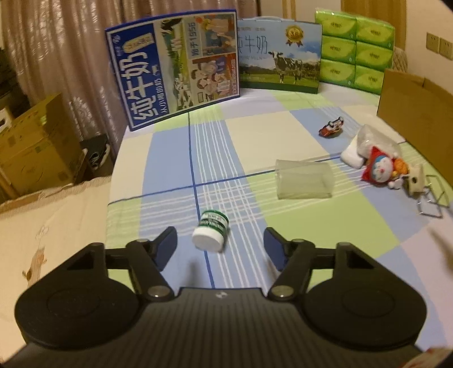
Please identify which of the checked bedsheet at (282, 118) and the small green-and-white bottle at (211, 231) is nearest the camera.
The small green-and-white bottle
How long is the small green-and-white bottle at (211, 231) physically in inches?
1.7in
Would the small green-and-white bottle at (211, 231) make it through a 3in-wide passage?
Yes
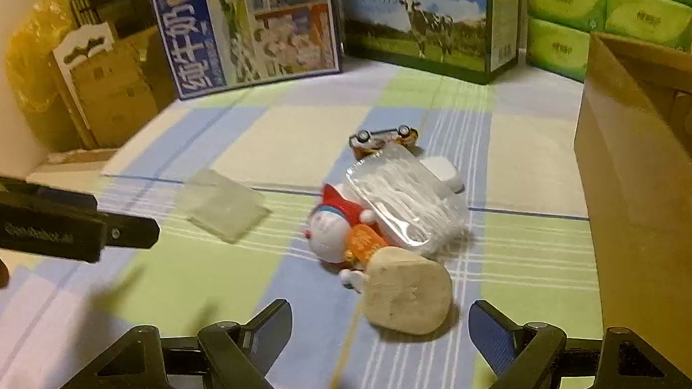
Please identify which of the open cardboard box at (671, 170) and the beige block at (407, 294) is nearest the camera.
The open cardboard box
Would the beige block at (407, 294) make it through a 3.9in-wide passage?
Yes
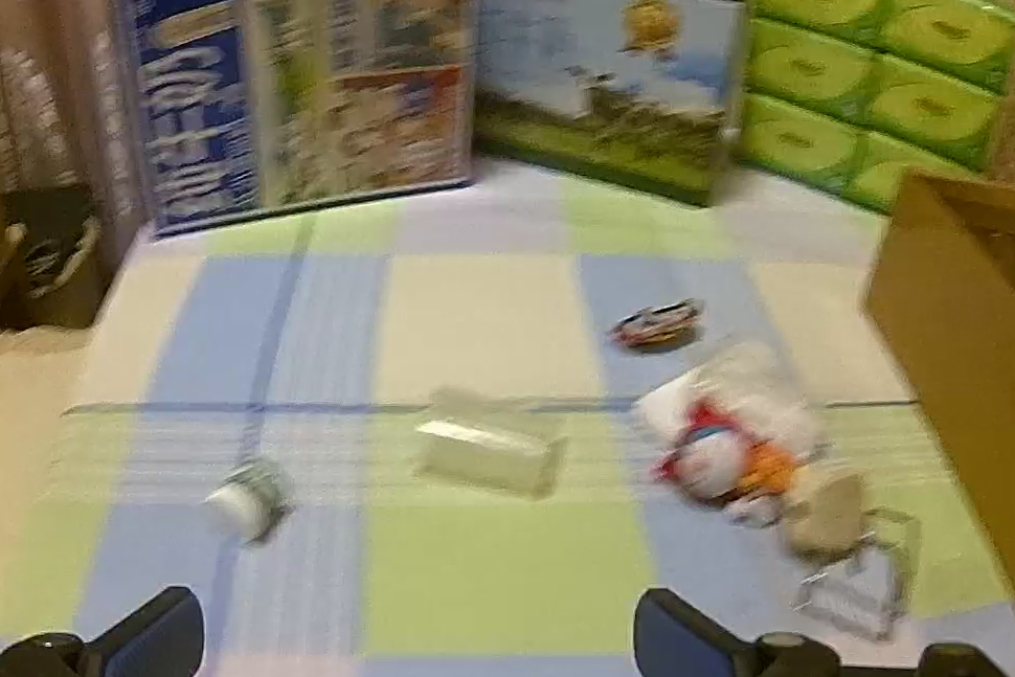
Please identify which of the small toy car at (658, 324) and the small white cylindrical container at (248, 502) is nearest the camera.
The small white cylindrical container
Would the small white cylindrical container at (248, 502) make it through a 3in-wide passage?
Yes
